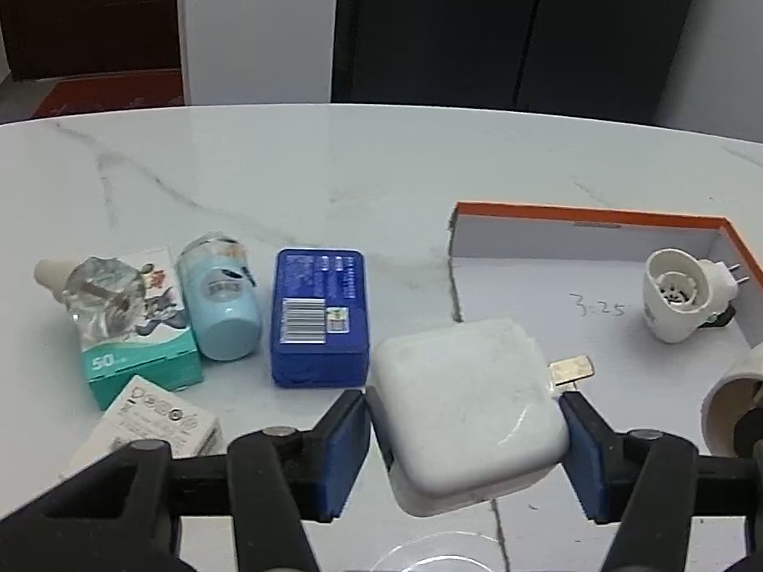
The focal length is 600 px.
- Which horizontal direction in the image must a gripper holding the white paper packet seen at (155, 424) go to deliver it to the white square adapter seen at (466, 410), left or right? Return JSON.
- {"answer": "right"}
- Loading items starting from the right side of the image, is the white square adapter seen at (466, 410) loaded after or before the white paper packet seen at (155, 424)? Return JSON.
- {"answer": "before"}
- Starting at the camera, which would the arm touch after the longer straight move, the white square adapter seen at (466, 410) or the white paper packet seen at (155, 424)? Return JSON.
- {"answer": "the white paper packet"}
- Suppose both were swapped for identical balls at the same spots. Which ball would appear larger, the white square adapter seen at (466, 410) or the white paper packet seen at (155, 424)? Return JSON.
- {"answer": "the white square adapter"}
